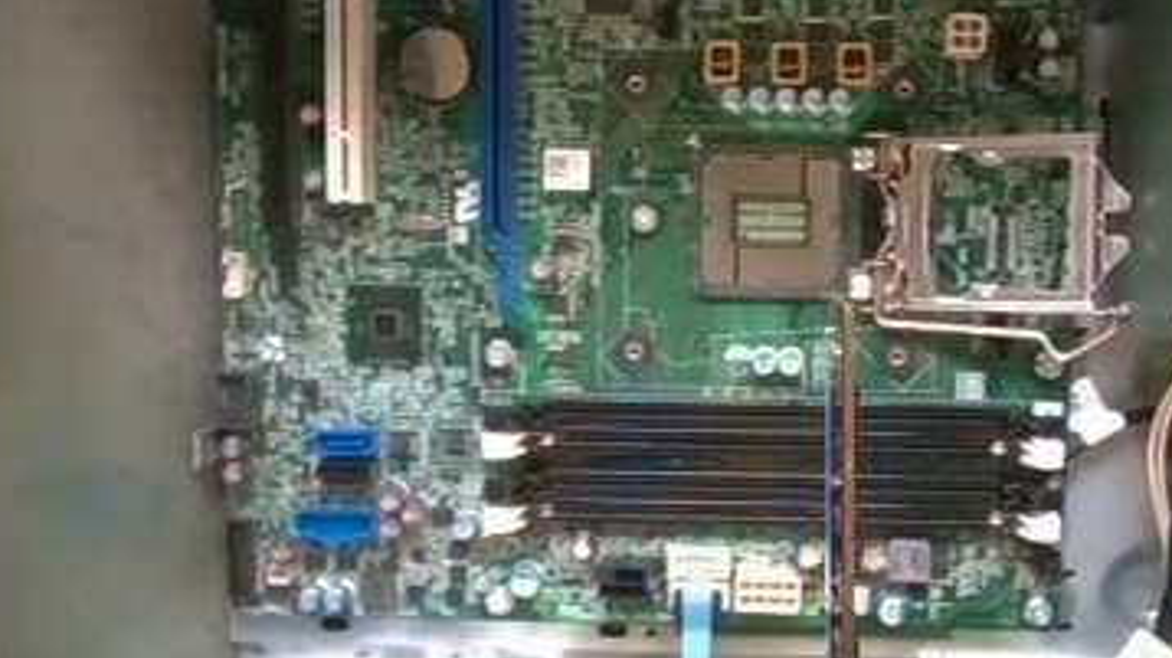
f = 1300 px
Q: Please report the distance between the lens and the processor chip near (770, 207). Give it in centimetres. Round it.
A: Maybe 37 cm.
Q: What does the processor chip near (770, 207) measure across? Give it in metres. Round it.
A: Something like 0.04 m.
